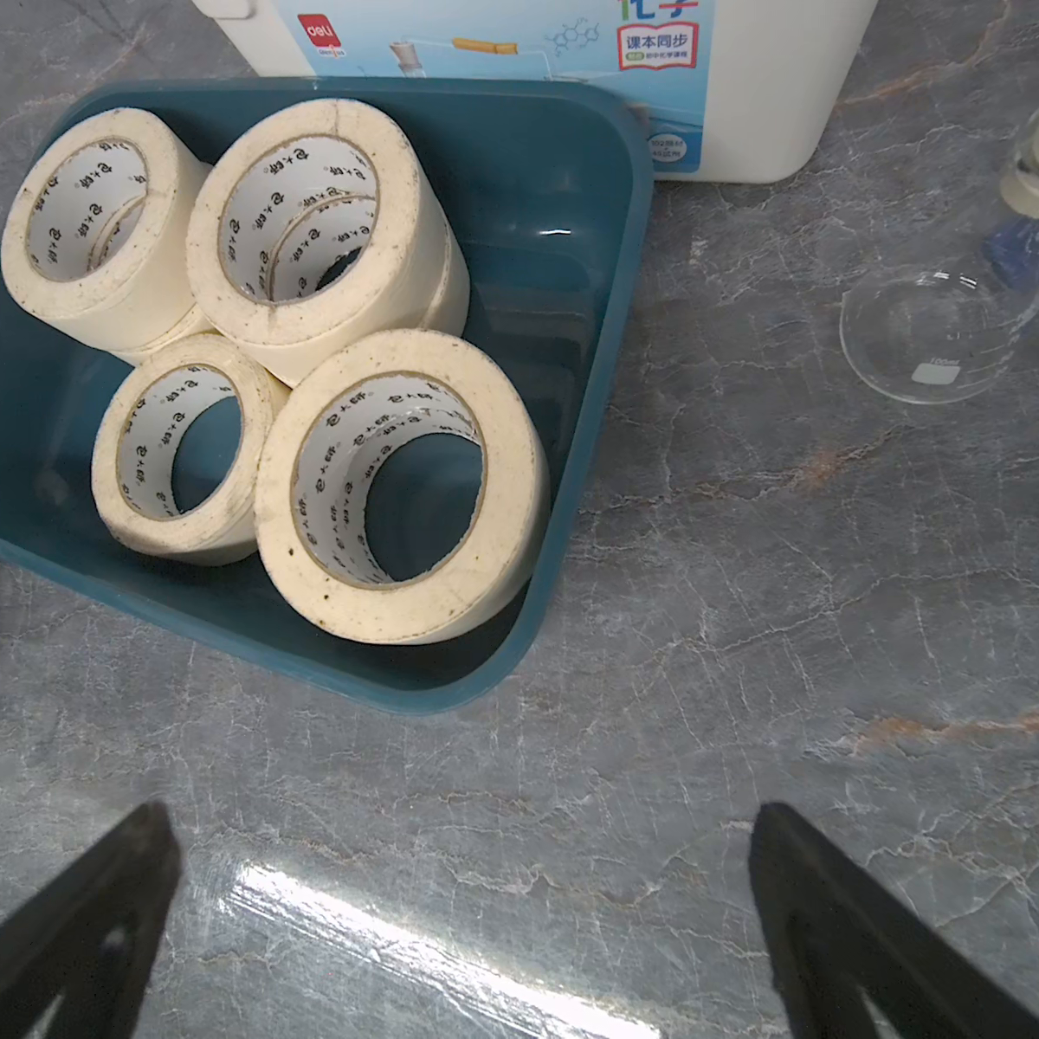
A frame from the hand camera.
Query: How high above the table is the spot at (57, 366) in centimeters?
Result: 2.5
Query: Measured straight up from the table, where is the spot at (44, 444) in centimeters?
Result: 1.8
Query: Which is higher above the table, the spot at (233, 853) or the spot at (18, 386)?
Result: spot at (18, 386)
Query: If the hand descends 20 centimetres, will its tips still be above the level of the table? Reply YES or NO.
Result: NO
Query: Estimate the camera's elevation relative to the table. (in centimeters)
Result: 27.2
